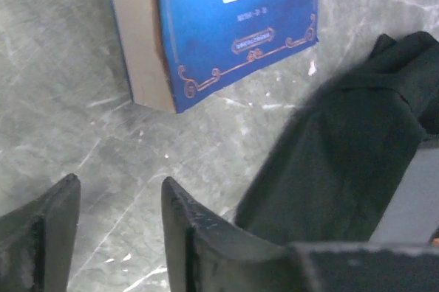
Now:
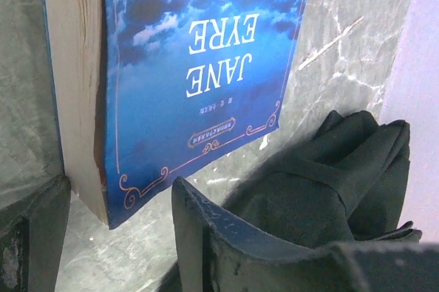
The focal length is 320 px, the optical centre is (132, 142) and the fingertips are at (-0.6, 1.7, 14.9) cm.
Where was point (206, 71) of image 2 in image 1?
out of view
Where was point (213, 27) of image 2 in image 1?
out of view
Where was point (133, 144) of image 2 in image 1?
[185, 39]
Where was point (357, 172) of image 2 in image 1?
[418, 73]
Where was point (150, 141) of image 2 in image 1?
[199, 41]
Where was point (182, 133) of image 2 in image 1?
[224, 37]
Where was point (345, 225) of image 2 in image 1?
[413, 120]
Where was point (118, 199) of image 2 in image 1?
[180, 86]
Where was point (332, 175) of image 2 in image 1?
[392, 79]
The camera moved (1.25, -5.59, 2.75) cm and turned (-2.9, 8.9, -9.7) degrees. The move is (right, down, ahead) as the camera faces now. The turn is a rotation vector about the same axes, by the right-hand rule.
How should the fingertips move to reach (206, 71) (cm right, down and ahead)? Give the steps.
Match in image 1: out of view, so can't triangulate
Depth ≈ 14.3 cm
Right of the camera = (x − centre x) × depth ÷ focal length = (206 − 132) × 14.3 ÷ 320 = 3.3 cm
Down from the camera = (y − centre y) × depth ÷ focal length = (71 − 142) × 14.3 ÷ 320 = -3.2 cm
From the fingertips = (right, down, depth) − fingertips = (3.3, -3.2, 14.3) − (-0.6, 1.7, 14.9) = (3.9, -4.9, -0.6) cm
Between the fingers? no
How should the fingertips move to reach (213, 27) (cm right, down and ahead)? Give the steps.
Match in image 1: out of view, so can't triangulate
Depth ≈ 13.4 cm
Right of the camera = (x − centre x) × depth ÷ focal length = (213 − 132) × 13.4 ÷ 320 = 3.4 cm
Down from the camera = (y − centre y) × depth ÷ focal length = (27 − 142) × 13.4 ÷ 320 = -4.8 cm
From the fingertips = (right, down, depth) − fingertips = (3.4, -4.8, 13.4) − (-0.6, 1.7, 14.9) = (4.0, -6.5, -1.5) cm
Between the fingers? no
